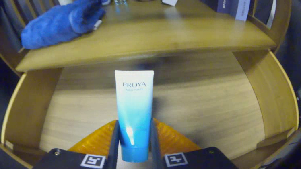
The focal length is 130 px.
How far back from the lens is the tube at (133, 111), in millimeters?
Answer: 122 millimeters
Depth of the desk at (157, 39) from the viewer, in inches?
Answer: 7.4 inches
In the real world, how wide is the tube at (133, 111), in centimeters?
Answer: 3.3 centimeters
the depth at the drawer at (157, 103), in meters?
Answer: 0.241 meters
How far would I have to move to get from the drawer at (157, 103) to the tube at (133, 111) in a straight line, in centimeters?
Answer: 12.9 centimeters
